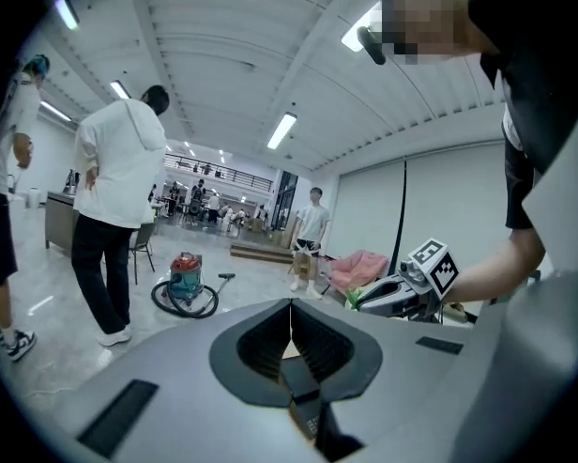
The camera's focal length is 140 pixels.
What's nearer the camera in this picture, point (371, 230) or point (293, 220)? Should be point (371, 230).
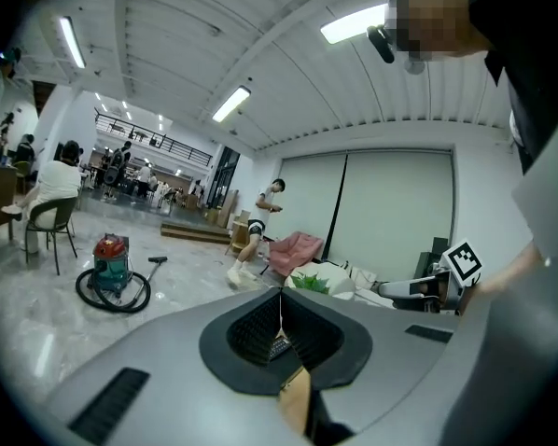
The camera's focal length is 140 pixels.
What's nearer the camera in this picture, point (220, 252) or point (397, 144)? Should be point (397, 144).
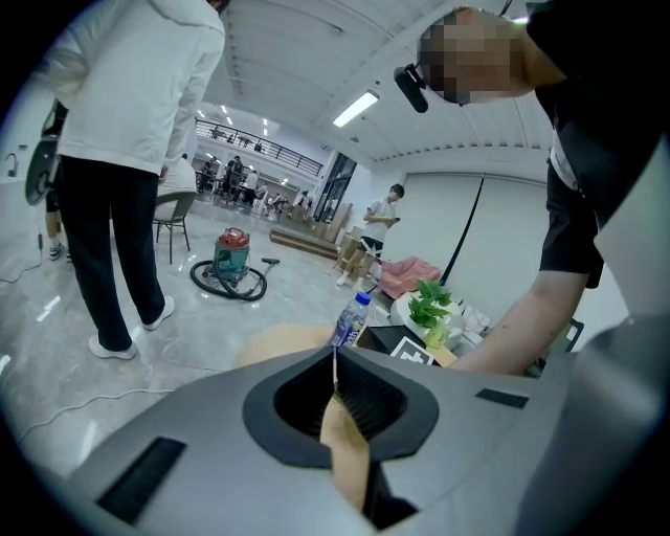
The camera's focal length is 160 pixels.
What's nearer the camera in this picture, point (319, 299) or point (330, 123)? Should be point (319, 299).
